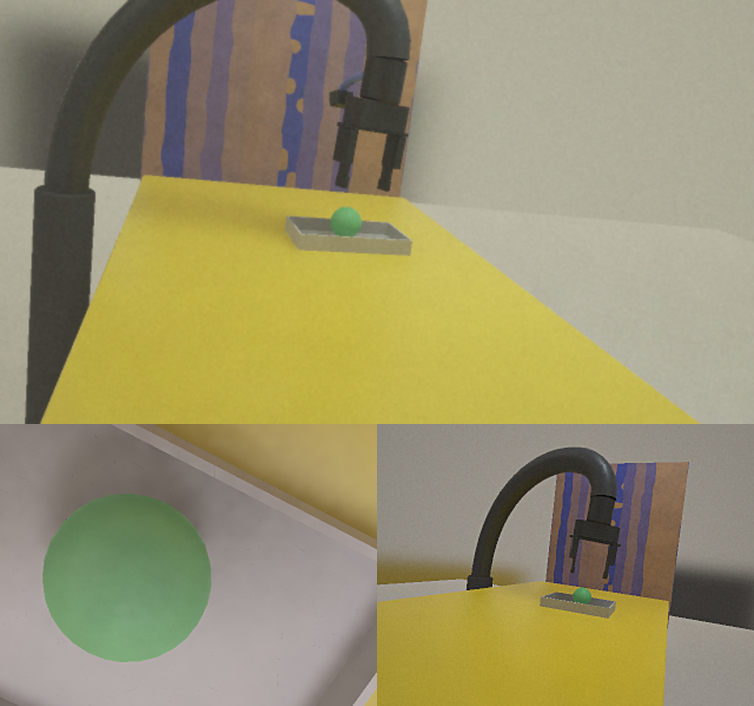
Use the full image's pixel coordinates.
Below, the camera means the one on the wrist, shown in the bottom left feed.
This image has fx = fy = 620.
What's the z-distance of the ball at 127,577 from the camera?
Answer:
It's roughly 159 mm from the lens.
How far off is the spot at pixel 308,487 from whoever took this picture?
Answer:
It's 205 mm away.
Estimate the real-world distance between the ball at 127,577 and the spot at pixel 123,481.
Answer:
~51 mm
